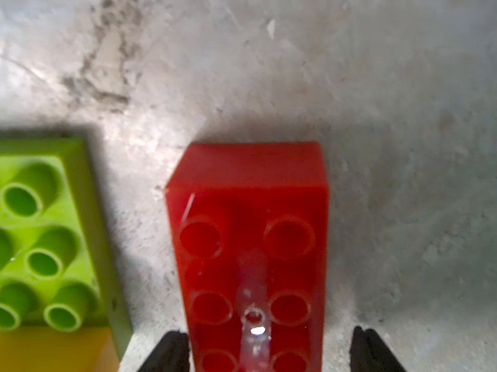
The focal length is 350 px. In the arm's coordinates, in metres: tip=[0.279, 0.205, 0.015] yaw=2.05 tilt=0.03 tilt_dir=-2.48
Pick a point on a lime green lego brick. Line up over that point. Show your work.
Lime green lego brick: at (11, 188)
Going straight down, the gripper lands at: (261, 350)
Offset right in the image ≈ -0.054 m
Offset up in the image ≈ 0.048 m
Image right, in the arm's axes = (cos(yaw), sin(yaw)) = (cos(2.05), sin(2.05)) = (-0.461, 0.887)
Image up, in the arm's axes = (-sin(yaw), cos(yaw)) = (-0.887, -0.461)
Move = offset right × image right + offset up × image up = -0.054 × (-0.461, 0.887) + 0.048 × (-0.887, -0.461) = (-0.018, -0.070) m
New position = tip + move = (0.279, 0.205) + (-0.018, -0.070) = (0.261, 0.135) m
Distance to move = √((-0.018)² + (-0.070)²) = 0.072 m
Lined up before the move (within 0.02 m)? 0.072 ≥ 0.02, so no
